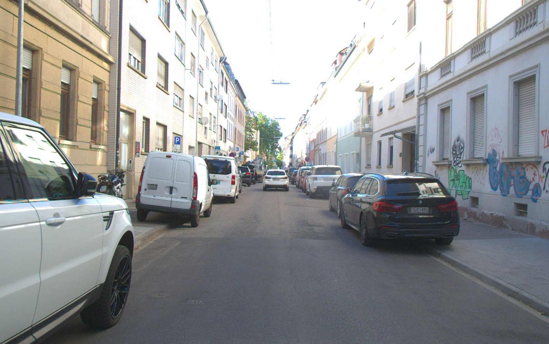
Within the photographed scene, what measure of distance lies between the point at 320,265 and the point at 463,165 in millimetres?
9549

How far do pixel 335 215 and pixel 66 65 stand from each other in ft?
31.0

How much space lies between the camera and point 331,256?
337 inches

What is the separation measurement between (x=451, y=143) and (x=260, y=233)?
857cm

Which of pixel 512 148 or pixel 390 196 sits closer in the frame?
pixel 390 196

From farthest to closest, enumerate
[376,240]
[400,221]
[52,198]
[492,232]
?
[492,232] > [376,240] > [400,221] > [52,198]

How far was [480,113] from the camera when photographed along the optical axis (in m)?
14.7

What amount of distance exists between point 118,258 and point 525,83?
11.1m

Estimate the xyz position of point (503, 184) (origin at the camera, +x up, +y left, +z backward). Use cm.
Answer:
(-30, -608, -1280)

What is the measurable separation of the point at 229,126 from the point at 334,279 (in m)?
55.0

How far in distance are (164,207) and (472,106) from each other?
9.78 m

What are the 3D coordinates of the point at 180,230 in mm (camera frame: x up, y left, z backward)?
(-1377, 2310, -11850)

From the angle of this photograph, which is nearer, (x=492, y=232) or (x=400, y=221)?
(x=400, y=221)

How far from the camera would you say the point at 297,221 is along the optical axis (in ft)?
46.6

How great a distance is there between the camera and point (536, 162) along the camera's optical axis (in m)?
11.2

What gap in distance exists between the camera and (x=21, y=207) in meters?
2.84

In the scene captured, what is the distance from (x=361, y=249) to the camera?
377 inches

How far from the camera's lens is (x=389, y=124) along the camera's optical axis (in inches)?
1017

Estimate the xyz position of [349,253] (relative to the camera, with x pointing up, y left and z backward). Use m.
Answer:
(-1.45, -1.40, -9.03)

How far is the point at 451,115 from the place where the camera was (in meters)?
16.7

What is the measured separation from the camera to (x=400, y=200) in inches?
362

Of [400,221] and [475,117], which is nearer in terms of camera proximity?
[400,221]

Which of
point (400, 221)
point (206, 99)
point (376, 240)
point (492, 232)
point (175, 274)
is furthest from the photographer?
point (206, 99)
